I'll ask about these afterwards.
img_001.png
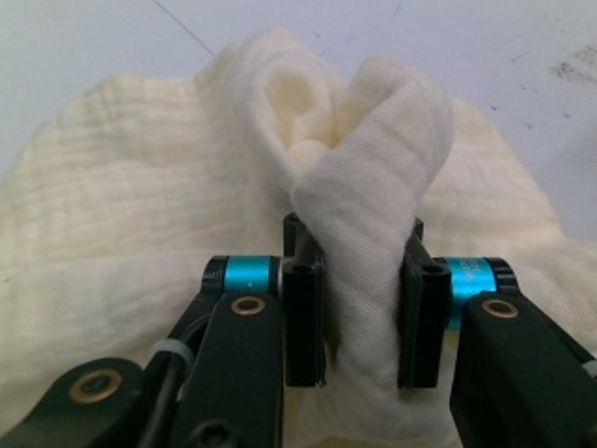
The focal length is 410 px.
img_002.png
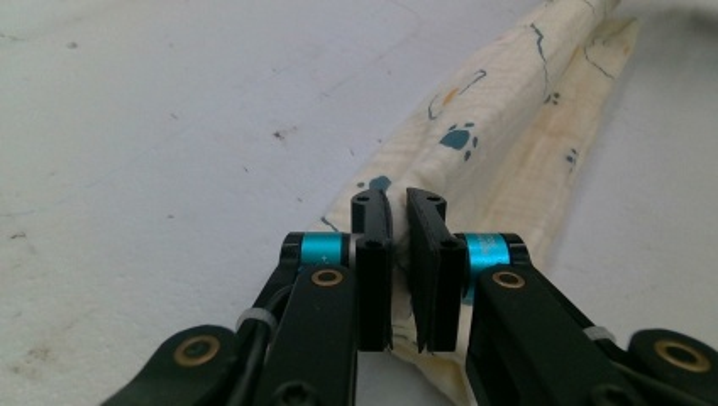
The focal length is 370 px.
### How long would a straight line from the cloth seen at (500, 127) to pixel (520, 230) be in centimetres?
4.9 centimeters.

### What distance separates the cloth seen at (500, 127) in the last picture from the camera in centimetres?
17.3 centimeters.

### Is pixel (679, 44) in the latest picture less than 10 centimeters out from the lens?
No.

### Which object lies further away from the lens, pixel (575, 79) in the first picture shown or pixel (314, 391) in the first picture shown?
Pixel (575, 79) in the first picture shown.

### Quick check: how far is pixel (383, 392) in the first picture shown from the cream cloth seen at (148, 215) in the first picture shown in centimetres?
9.1 centimeters.

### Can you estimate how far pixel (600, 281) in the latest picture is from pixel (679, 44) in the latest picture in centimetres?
24.7 centimeters.

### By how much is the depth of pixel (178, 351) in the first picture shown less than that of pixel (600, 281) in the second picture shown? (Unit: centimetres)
8.7 centimeters.

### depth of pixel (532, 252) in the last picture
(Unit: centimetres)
15.4 centimeters.

